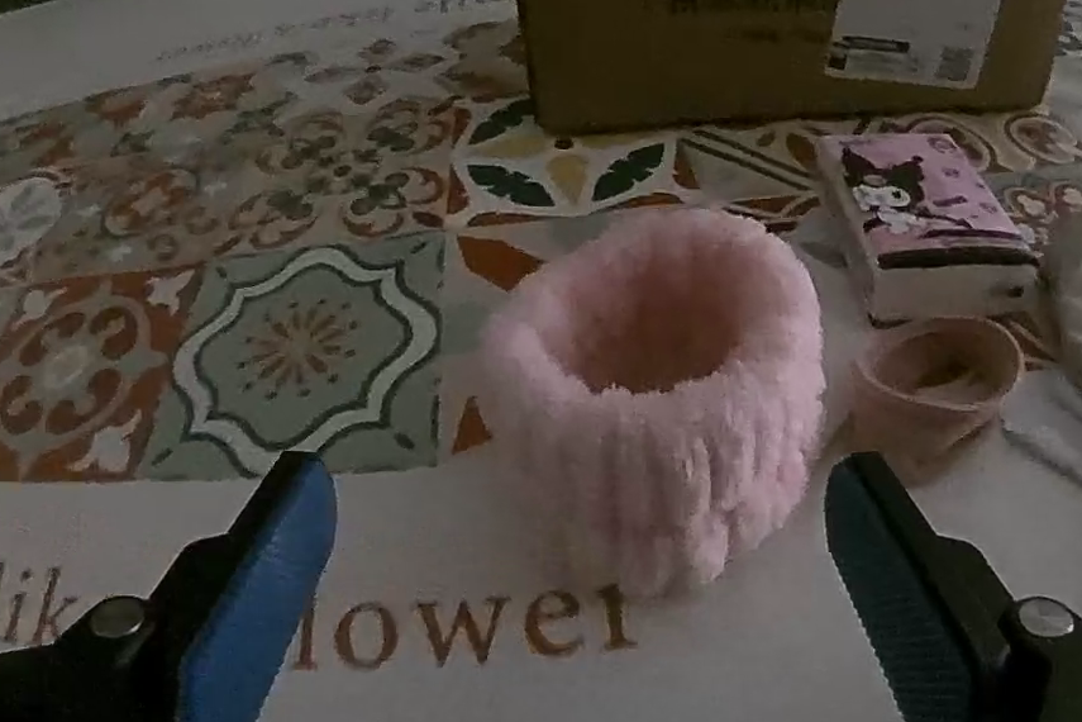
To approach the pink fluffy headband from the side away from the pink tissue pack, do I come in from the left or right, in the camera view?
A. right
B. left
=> B
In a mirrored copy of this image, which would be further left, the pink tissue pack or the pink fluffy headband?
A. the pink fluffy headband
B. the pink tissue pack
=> B
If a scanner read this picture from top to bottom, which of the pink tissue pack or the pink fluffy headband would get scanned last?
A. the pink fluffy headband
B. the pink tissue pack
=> A
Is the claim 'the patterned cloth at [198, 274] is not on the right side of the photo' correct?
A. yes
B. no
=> A
